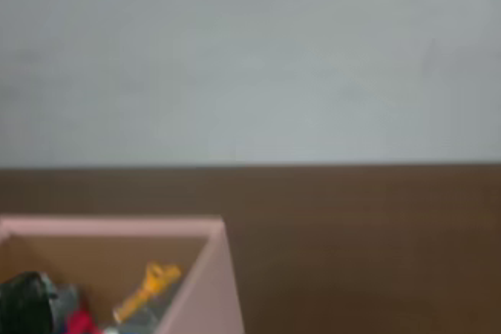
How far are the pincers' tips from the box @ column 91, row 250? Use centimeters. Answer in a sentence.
The straight-line distance between the gripper tips and the box @ column 91, row 250 is 32.7 cm.

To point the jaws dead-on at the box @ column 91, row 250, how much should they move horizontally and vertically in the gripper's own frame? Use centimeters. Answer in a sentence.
The alignment correction needed for the box @ column 91, row 250 in the tool frame is 15.3 cm left and 17.8 cm down.

